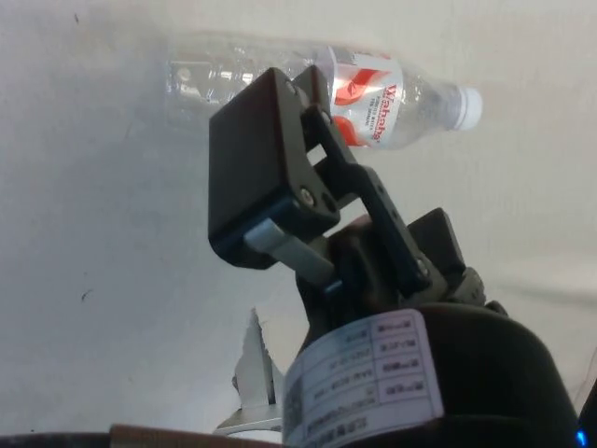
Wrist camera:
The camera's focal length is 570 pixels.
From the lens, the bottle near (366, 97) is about 37.5 centimeters away.
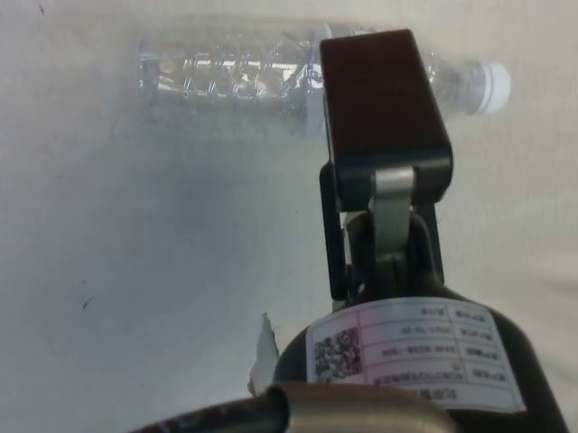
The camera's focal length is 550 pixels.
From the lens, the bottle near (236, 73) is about 30.1 centimeters away.
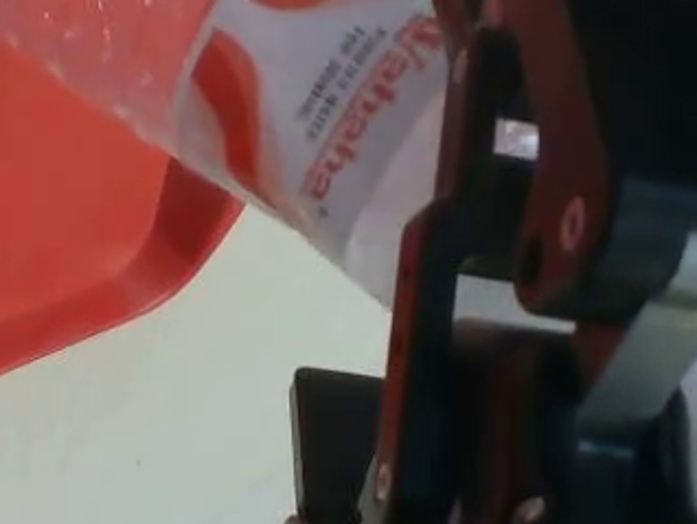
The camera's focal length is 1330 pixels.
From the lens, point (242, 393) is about 60.7 centimeters away.
